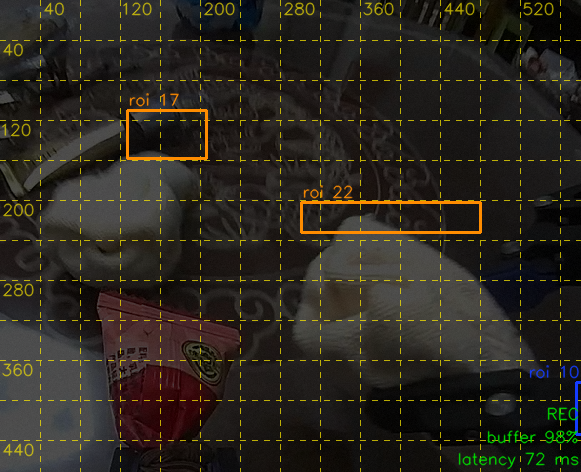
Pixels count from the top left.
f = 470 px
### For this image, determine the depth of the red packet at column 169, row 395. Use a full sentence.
The estimated depth of the red packet at column 169, row 395 from the camera is 112 mm.

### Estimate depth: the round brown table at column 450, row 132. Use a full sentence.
The distance between the lens and the round brown table at column 450, row 132 is 476 mm.

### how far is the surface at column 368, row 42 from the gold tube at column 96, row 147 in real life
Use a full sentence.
A straight line from the gold tube at column 96, row 147 to the surface at column 368, row 42 would be 442 mm long.

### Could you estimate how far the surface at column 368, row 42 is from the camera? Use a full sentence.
The camera sees the surface at column 368, row 42 at a depth of 593 mm.

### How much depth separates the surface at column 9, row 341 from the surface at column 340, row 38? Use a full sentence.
In this image, the surface at column 340, row 38 is behind the surface at column 9, row 341 by roughly 386 mm.

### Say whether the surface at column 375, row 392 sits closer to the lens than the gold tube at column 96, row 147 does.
yes

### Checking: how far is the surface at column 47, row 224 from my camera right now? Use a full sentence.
In camera coordinates, the surface at column 47, row 224 has a depth of 186 mm.

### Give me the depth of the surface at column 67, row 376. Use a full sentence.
Along the camera's viewing axis, the surface at column 67, row 376 is 185 mm out.

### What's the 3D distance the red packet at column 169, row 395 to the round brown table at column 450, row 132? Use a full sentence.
The red packet at column 169, row 395 and the round brown table at column 450, row 132 sit about 445 mm from each other.

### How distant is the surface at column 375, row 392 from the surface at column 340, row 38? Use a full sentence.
Measured in 3D, the distance from the surface at column 340, row 38 to the surface at column 375, row 392 is 528 mm.

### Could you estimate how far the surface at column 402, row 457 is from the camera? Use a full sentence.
The camera is separated from the surface at column 402, row 457 by 211 mm.

